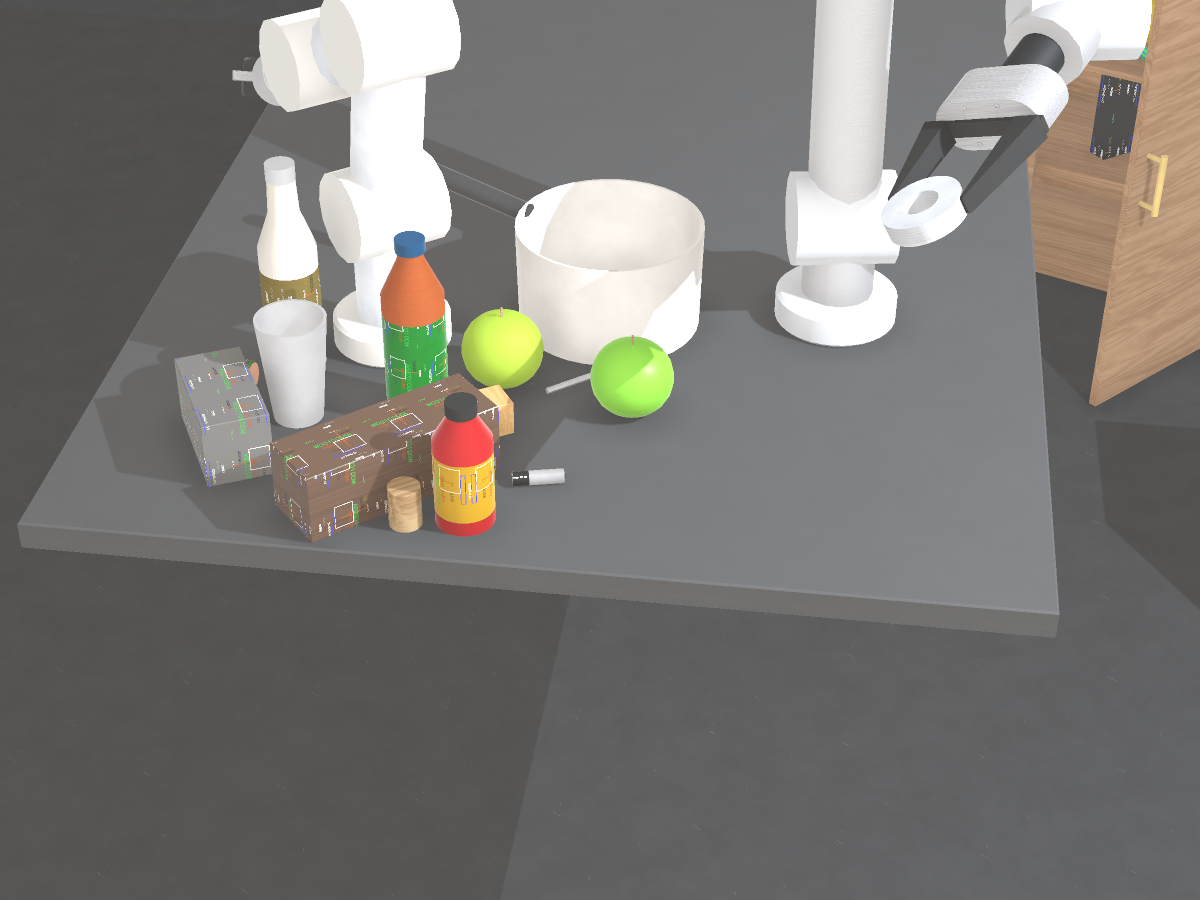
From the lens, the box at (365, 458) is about 6.3 feet away.
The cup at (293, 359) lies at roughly 6.7 feet from the camera.
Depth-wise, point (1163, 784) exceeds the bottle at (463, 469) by 3.0 feet.
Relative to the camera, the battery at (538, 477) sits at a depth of 6.6 feet.
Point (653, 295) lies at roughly 7.1 feet from the camera.
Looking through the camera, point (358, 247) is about 6.9 feet away.
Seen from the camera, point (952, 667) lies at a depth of 9.9 feet.
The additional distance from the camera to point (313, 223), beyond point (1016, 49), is 1.9 feet.
